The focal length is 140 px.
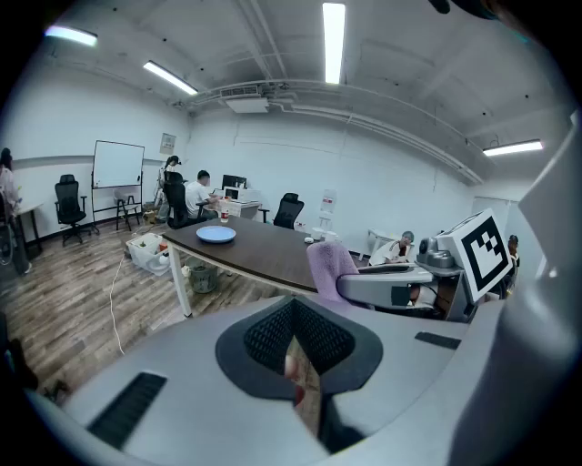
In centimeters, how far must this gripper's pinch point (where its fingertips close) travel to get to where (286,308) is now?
2.2

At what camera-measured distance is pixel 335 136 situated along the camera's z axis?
9.737ft

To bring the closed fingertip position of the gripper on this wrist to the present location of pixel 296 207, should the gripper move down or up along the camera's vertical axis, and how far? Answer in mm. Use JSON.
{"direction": "up", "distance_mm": 495}

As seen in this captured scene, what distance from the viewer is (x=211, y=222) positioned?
1.064 meters

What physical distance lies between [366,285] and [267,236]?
0.981 metres

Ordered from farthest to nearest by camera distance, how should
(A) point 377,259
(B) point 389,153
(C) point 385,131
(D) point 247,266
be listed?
1. (B) point 389,153
2. (C) point 385,131
3. (A) point 377,259
4. (D) point 247,266

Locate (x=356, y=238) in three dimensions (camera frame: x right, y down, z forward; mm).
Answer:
(1525, 190, 3142)

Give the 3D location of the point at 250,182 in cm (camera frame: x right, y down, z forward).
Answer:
(-111.8, -129.5, 347.5)

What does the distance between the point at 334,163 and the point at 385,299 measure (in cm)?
354.5

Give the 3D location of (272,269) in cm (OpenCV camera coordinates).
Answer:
(-9.9, 19.1, 65.9)

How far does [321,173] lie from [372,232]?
71.04 inches

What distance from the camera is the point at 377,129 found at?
2.392 m

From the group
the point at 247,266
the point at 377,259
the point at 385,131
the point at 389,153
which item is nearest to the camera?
the point at 247,266

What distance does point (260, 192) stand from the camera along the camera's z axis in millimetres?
3415

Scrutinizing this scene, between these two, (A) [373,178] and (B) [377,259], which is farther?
(A) [373,178]

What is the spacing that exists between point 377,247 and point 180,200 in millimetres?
3560

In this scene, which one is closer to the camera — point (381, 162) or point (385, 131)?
point (385, 131)

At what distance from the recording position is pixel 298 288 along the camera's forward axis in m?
0.597

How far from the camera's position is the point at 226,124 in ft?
10.822

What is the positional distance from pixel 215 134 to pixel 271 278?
4.804m

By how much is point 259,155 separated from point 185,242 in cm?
335.3

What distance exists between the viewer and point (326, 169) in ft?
10.267

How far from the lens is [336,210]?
3165 mm

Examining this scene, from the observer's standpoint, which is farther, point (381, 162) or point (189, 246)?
point (381, 162)

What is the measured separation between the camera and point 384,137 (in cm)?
274.8

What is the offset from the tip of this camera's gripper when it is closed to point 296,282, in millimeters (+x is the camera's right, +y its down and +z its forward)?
(8, 180, 491)

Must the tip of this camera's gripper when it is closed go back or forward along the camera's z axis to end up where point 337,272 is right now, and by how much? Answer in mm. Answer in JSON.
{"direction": "forward", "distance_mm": 30}
